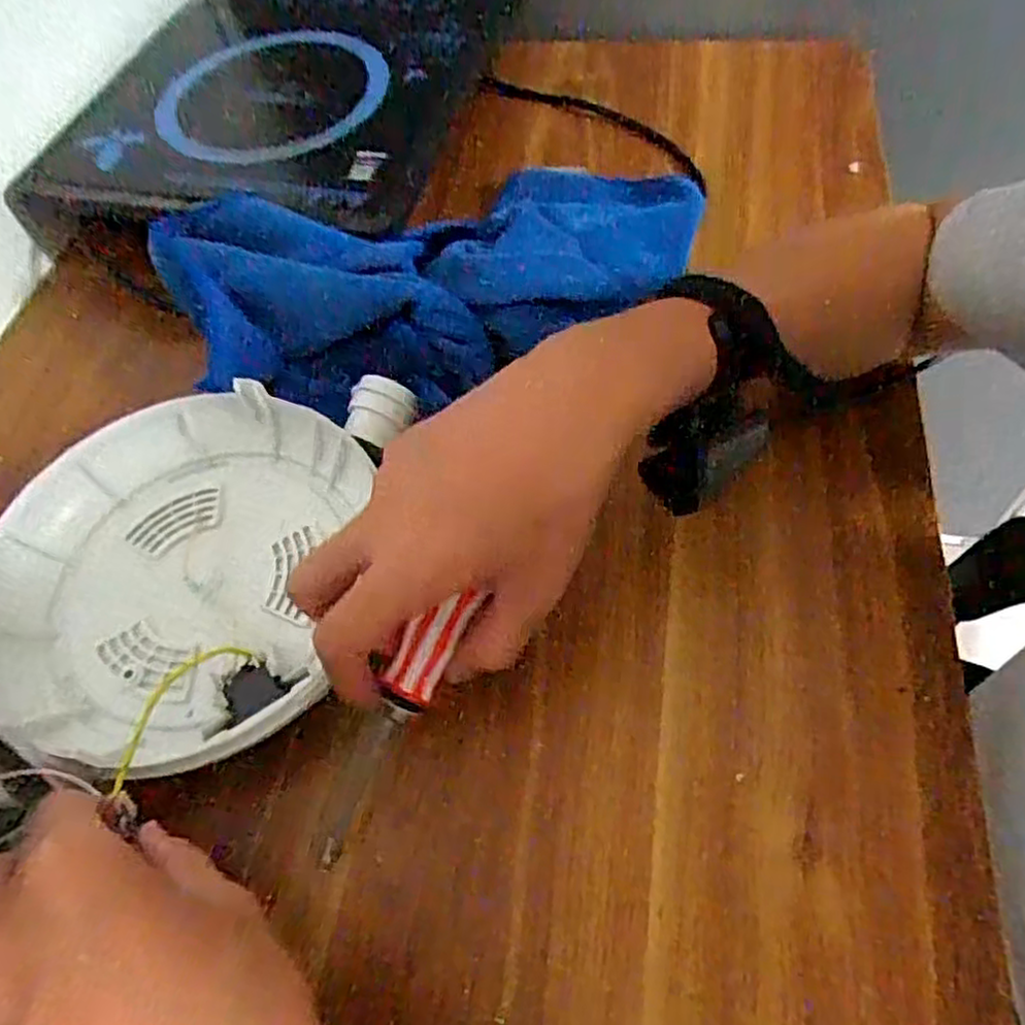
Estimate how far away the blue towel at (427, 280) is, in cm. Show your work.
Endpoints: (150, 260), (704, 210)
True span: about 33.8 cm
Span in pixels = sqrt((704 - 150)^2 + (260 - 210)^2) = 556 px
Focal length: about 730 px
Distance = focal length * true span / span in pixels = 730 * 33.8 / 556 = 44.4 cm
